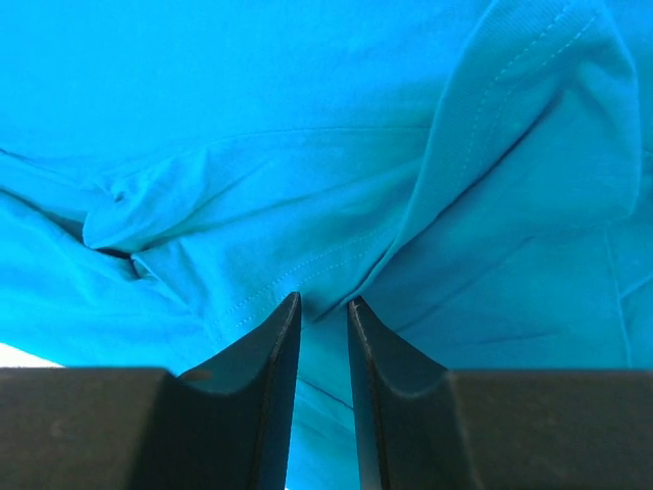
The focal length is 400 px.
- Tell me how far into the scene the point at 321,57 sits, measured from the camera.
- Approx. 13.6 cm.
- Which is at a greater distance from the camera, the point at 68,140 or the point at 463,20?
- The point at 68,140.
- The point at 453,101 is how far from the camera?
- Approx. 12.0 cm.
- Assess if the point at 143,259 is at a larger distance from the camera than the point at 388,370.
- Yes.
